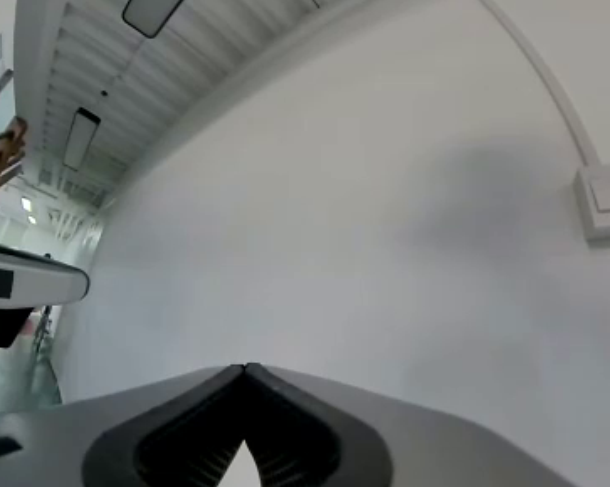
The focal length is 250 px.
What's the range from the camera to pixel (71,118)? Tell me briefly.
The z-distance from the camera to pixel (71,118) is 1225 mm.

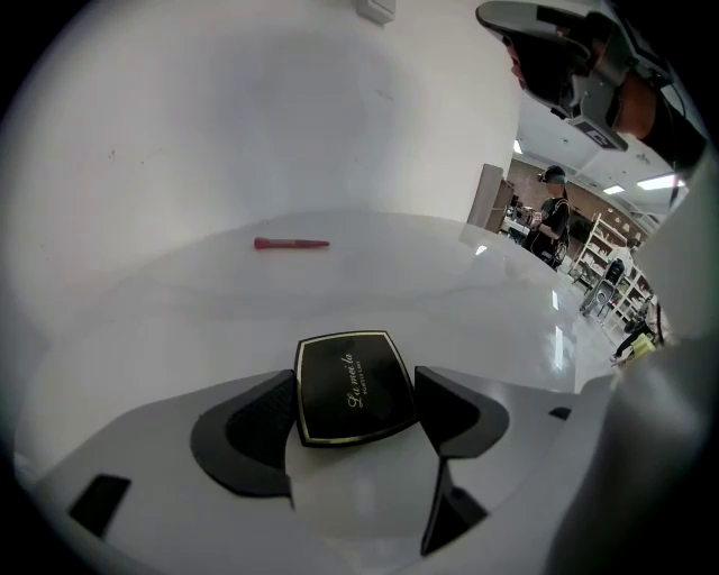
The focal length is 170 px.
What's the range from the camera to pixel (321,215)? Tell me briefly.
The z-distance from the camera to pixel (321,215) is 370 mm.

